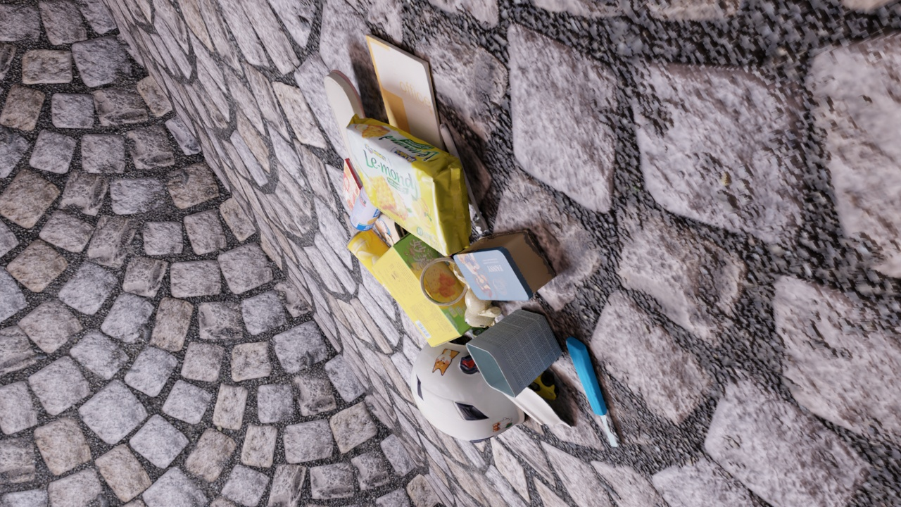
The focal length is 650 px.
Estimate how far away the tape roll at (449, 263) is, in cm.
115.4
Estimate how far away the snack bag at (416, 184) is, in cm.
98.5
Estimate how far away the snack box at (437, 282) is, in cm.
124.9
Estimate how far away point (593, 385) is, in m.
0.98
